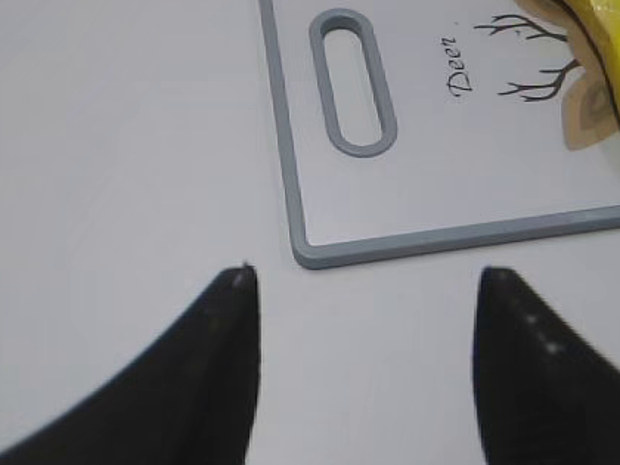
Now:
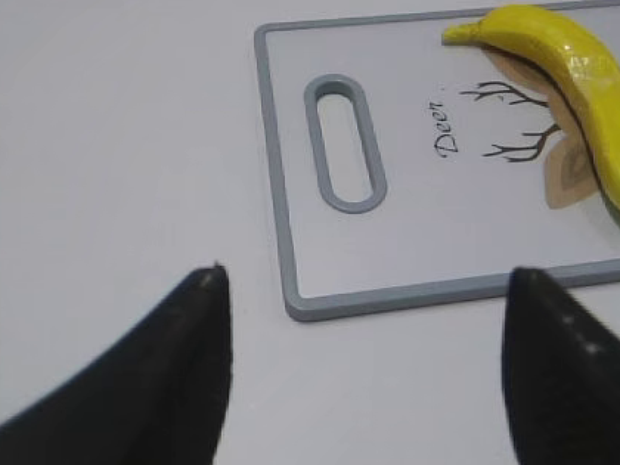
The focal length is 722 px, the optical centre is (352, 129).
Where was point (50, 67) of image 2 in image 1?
[42, 2]
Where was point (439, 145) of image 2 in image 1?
[451, 83]
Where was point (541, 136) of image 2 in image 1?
[559, 73]
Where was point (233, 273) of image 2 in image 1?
[239, 220]
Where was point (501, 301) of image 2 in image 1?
[515, 247]
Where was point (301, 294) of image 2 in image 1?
[310, 242]
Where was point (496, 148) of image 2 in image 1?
[512, 86]
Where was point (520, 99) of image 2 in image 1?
[538, 33]
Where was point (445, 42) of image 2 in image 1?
out of view
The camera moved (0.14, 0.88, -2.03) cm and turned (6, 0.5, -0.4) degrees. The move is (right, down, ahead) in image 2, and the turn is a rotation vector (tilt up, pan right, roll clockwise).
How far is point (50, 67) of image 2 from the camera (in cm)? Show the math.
Match in image 1: (42, 2)
Lens distortion: small
With the camera's turn undone = (42, 2) rotated by (-6, -0.5, 0.4) degrees = (39, 76)
Shift in x = 39 − 50 = -11 px
Pixels from centre = 39 − 352 = -313 px
Depth = (focal length × move right − pixels from centre × move ahead) ÷ shift = (722 × 0.14 − (-313) × (-2.03)) ÷ (-11) = (101.08 − 635.39) ÷ (-11) = -534.31 ÷ (-11) = 48.6 cm
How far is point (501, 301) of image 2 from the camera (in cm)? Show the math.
Match in image 1: (515, 247)
Lens distortion: small
With the camera's turn undone = (515, 247) rotated by (-6, -0.5, 0.4) degrees = (511, 327)
Shift in y = 327 − 301 = 26 px
Pixels from centre = 327 − 129 = 198 px
Depth = (focal length × move down − pixels from centre × move ahead) ÷ shift = (722 × 0.88 − 198 × (-2.03)) ÷ 26 = (635.36 − (-401.94)) ÷ 26 = 1037.3 ÷ 26 = 39.9 cm
